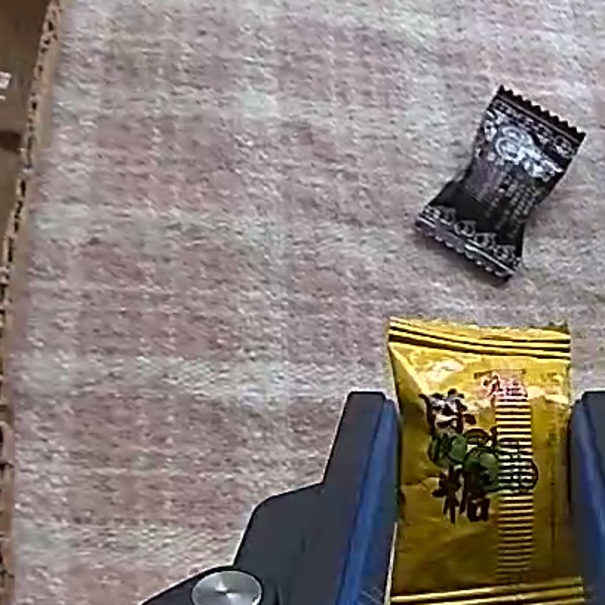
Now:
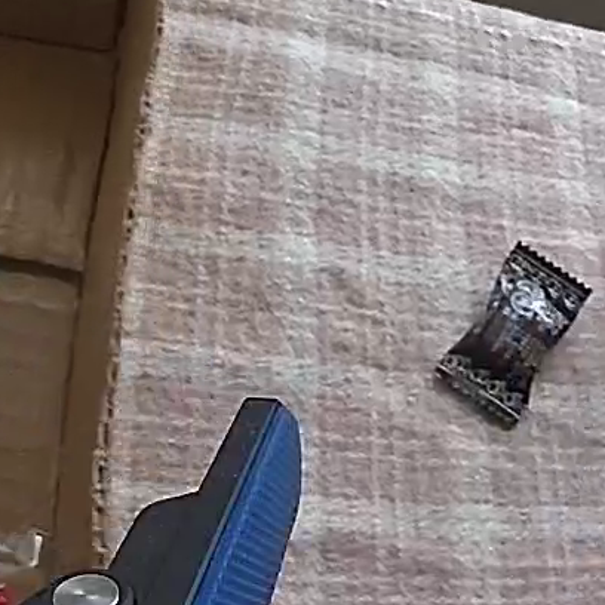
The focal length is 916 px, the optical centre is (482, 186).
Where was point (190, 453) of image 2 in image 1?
[142, 320]
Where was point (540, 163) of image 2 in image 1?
[523, 16]
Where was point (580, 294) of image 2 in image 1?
[573, 139]
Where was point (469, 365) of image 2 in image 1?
[452, 217]
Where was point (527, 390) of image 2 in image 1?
[519, 242]
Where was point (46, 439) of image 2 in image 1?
out of view
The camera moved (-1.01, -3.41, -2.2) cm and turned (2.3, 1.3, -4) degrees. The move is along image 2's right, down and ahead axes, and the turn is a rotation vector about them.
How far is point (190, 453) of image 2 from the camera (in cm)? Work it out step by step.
Match in image 1: (142, 320)
Lens distortion: too large to triangulate
Depth by eye ≈ 21.5 cm
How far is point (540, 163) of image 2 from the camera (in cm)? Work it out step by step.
Match in image 1: (523, 16)
Lens distortion: small
Without the rotation = (523, 16) rotated by (-2.3, -1.3, 4) degrees = (512, 56)
Shift in y = 56 - 163 = -107 px
Pixels from centre = 56 - 186 = -130 px
Depth = (focal length * move down - pixels from centre * move ahead) / shift = (916 * (-3.41) - (-130) * (-2.2)) / (-107) = (-3123.56 - 286) / (-107) = -3409.56 / (-107) = 31.9 cm
